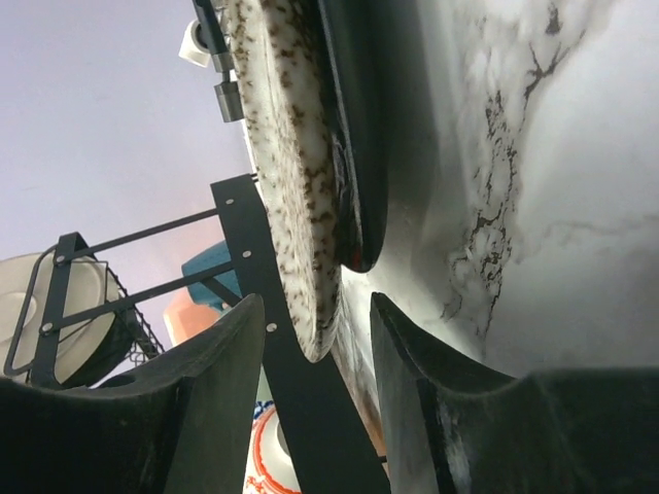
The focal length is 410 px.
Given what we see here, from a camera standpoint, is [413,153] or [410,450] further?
[413,153]

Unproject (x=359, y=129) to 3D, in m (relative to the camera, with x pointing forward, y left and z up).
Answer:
(0.093, -0.006, 0.028)

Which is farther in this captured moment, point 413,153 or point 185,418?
point 413,153

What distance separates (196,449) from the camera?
76mm

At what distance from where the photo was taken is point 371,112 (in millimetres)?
94

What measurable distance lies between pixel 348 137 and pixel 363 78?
0.013 meters

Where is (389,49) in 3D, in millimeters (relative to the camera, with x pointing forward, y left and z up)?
(114, -16, 57)

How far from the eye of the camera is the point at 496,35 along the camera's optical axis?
0.246 ft

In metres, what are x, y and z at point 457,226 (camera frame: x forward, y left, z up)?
(0.111, -0.034, 0.006)

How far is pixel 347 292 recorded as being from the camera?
0.277 m

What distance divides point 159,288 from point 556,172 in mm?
366

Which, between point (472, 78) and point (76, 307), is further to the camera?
point (76, 307)

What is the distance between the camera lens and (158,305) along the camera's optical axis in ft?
2.946

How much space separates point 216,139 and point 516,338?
2.049 feet

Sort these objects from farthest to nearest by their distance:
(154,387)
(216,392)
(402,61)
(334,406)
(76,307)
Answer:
(76,307) > (334,406) > (402,61) > (216,392) > (154,387)

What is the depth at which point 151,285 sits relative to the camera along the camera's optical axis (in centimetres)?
84.6

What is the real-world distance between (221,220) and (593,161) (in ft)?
1.312

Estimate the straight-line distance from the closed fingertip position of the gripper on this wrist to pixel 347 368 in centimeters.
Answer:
25.8

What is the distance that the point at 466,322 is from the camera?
124 millimetres

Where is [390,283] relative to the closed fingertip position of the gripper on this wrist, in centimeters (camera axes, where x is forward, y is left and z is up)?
(3.2, -3.2, 0.4)

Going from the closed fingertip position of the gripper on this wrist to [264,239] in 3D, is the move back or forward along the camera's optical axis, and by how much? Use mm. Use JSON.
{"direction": "forward", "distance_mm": 252}

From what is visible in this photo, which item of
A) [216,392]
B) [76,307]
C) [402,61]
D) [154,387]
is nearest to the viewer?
[154,387]

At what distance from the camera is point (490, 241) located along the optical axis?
0.322ft

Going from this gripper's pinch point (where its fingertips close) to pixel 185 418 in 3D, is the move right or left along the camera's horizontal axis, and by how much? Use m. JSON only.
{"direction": "left", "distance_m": 0.020}

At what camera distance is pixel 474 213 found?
101mm

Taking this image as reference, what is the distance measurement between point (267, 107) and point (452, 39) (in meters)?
0.120

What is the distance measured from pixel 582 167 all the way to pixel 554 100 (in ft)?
0.040
